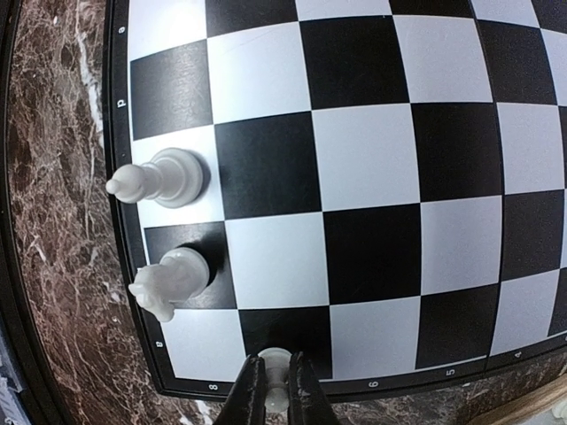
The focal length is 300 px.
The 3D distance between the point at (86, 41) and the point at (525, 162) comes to 0.197 m.
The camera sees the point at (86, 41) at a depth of 0.114 m.
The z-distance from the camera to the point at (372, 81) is 0.085 m.
